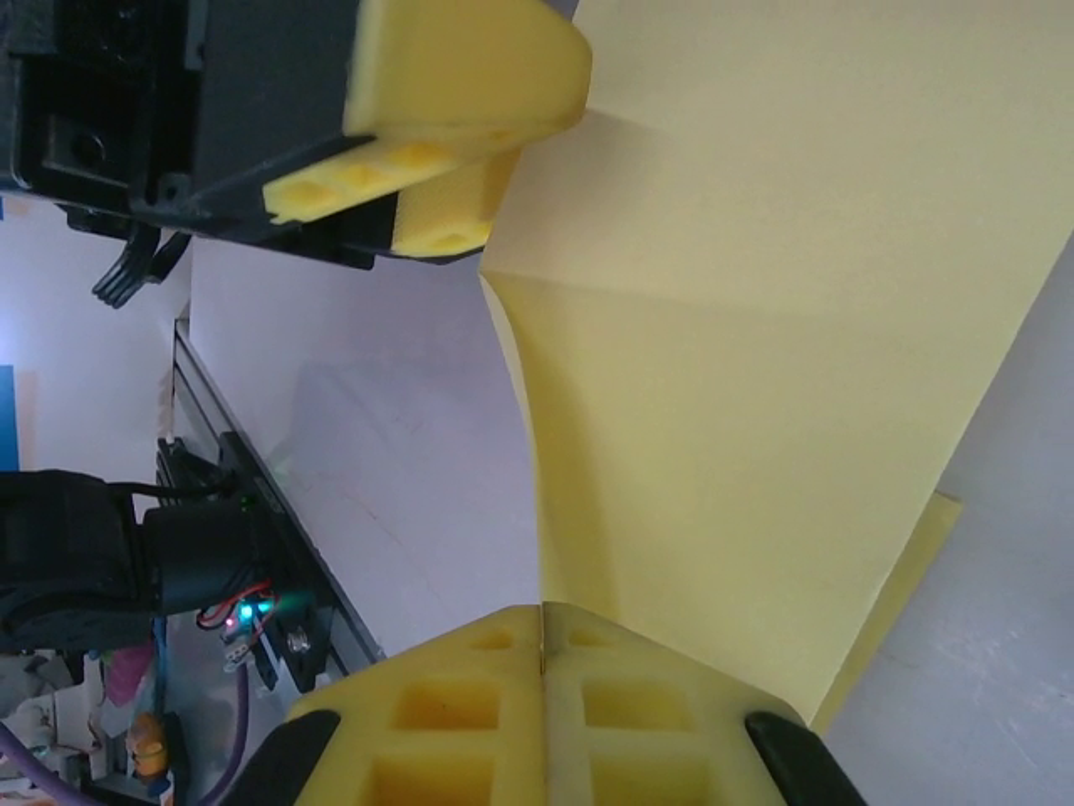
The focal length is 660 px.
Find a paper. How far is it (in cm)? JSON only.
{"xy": [766, 277], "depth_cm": 11.8}
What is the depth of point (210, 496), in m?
0.47
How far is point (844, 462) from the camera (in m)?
0.11
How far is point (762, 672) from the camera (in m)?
0.12
